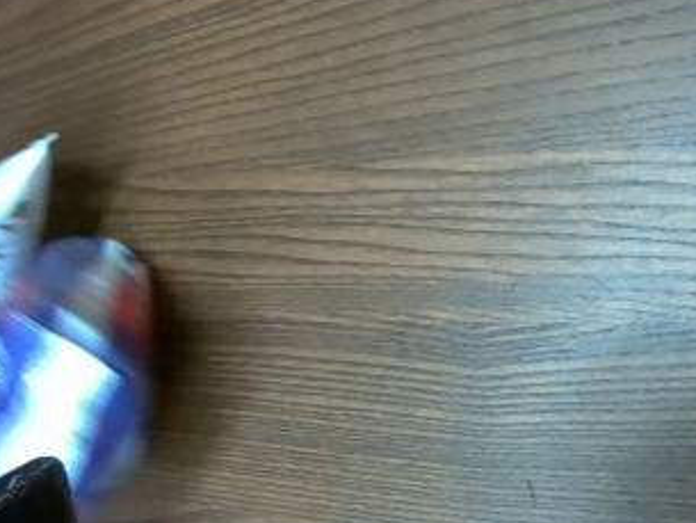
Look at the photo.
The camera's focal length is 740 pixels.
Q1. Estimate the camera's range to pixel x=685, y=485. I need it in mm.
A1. 277 millimeters

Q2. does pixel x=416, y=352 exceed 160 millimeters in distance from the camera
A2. yes

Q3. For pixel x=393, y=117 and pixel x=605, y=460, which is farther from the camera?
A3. pixel x=393, y=117

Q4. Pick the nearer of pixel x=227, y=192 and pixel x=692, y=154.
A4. pixel x=692, y=154

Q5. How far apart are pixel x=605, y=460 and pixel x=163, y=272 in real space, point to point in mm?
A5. 234 millimeters

